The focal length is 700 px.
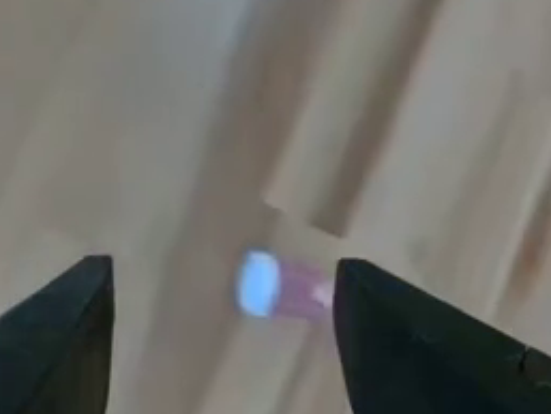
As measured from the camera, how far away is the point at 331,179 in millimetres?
329

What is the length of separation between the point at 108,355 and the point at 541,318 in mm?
317

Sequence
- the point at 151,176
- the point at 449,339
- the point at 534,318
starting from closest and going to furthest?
1. the point at 449,339
2. the point at 151,176
3. the point at 534,318

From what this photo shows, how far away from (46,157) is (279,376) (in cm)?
14.4

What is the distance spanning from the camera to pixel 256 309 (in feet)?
1.05

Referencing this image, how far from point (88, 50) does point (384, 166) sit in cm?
14.8

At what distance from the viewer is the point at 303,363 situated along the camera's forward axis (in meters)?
0.33

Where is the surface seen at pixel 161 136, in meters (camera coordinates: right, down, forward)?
(-0.051, -0.031, 0.301)

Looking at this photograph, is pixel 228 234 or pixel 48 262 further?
pixel 228 234

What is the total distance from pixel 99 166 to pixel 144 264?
0.05m

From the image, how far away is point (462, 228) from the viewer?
35.4cm

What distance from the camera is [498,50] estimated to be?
1.173 ft

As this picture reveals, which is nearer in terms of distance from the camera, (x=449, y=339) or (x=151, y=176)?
(x=449, y=339)

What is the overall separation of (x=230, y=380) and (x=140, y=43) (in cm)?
15.5

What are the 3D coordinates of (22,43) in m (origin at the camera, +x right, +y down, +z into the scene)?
(-0.107, -0.069, 0.279)

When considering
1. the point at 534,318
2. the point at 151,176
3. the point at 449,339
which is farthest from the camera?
the point at 534,318

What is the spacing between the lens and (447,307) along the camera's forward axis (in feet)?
0.30

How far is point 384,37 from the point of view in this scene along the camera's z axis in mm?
336

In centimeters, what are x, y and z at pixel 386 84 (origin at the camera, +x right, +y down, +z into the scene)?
(5.1, -5.8, 33.7)

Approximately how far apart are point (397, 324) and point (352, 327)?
0.01 metres

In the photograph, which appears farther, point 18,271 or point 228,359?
point 228,359

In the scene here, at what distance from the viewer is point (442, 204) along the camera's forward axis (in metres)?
0.35

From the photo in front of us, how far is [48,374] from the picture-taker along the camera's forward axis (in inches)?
2.57
